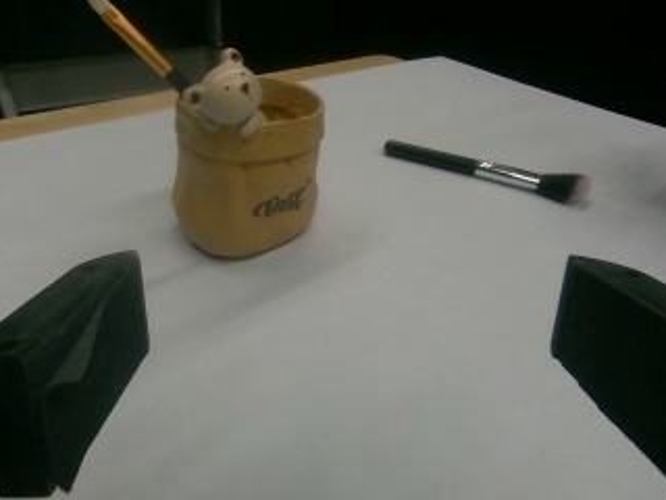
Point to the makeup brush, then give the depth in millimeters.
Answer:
(488, 169), 353 millimeters

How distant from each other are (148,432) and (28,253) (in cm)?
13.6

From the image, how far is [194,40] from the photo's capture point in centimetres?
167.9

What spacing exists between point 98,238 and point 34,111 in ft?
5.057

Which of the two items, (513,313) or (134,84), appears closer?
(513,313)

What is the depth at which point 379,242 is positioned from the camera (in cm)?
27.7

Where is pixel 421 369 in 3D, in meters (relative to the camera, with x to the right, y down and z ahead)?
(0.039, 0.053, 0.204)

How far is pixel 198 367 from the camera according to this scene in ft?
0.622

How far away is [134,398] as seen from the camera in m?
0.174

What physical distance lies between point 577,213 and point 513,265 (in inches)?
3.75

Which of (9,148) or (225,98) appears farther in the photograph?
(9,148)

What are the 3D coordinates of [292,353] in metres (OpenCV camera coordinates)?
(-0.018, 0.046, 0.202)

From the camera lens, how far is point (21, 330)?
0.059 metres

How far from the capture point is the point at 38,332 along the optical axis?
0.191ft

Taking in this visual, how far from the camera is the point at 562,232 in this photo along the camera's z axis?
12.19 inches

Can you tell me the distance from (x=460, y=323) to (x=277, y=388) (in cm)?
9.9

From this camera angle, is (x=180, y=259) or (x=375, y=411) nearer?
(x=375, y=411)

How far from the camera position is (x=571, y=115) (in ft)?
1.657

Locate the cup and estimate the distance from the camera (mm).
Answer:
(248,165), 216 mm
